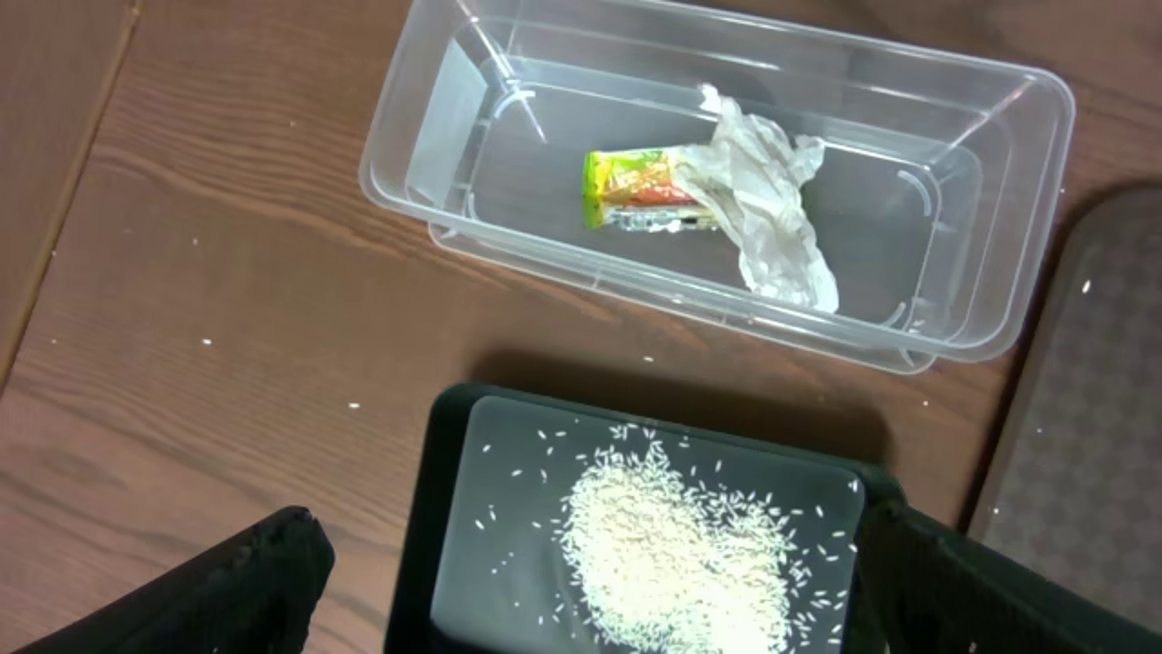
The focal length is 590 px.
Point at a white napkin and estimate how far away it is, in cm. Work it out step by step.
Location: (745, 173)
Edges: (744, 115), (761, 295)
Apparent span = √((761 − 744)² + (295 − 115)²) = 181 px
Actual span ≈ 10.0 cm
Distance = focal length × actual span ÷ apparent span = 590 × 10.0 ÷ 181 = 32.6 cm
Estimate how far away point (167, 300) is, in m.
0.447
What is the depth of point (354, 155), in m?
0.429
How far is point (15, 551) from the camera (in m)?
0.452
